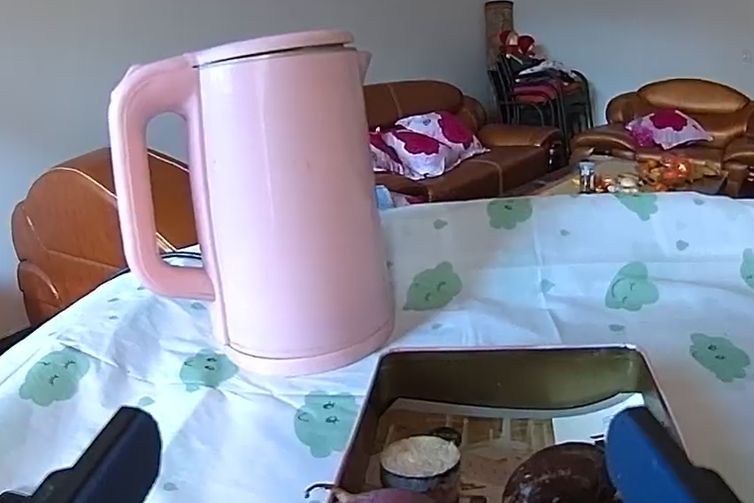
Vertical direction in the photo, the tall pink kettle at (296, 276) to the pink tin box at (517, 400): down.
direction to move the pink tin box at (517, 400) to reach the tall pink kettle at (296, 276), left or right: left
